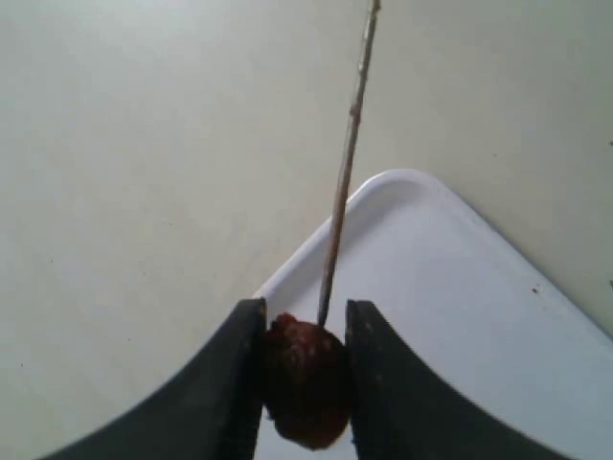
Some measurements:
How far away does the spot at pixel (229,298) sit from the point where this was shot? 29.5 cm
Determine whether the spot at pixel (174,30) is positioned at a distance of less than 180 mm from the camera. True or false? false
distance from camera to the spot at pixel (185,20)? 31.3 cm
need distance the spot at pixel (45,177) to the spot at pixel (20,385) 16.0 cm
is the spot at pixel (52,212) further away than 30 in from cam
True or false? false
